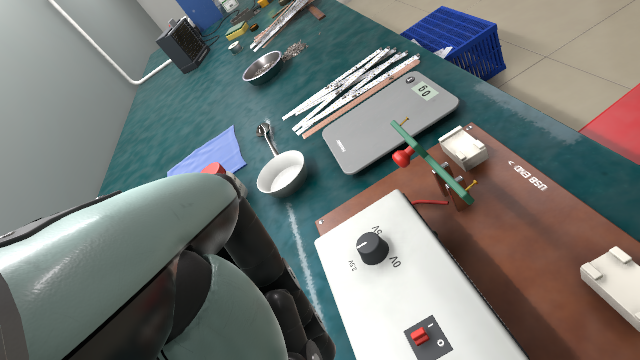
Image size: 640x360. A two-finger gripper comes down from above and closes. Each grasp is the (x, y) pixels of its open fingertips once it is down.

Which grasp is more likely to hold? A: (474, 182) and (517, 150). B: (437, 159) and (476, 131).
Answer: B

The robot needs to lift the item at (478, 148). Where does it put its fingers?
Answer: [[445, 163], [482, 139]]

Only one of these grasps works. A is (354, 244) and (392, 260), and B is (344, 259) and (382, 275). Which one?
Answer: A

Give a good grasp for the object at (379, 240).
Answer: [[354, 265], [393, 235]]

